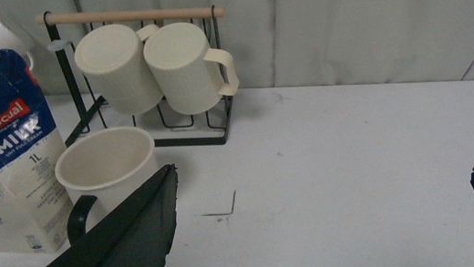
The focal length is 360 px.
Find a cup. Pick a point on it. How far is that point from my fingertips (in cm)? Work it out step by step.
Where the fingertips would meet: at (309, 167), depth ≈ 10.0 cm
Cup: at (180, 57), depth ≈ 41.6 cm
Forward = object depth - fingertip depth = 41.6 - 10.0 = 31.6 cm
Right of the fingertips ≈ -12.3 cm
Down from the fingertips ≈ -5.4 cm
Distance = √(forward² + right² + down²) = √(31.6² + (-12.3)² + (-5.4)²) = 34.3 cm
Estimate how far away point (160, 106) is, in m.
0.542
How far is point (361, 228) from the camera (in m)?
0.389
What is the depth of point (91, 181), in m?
0.393
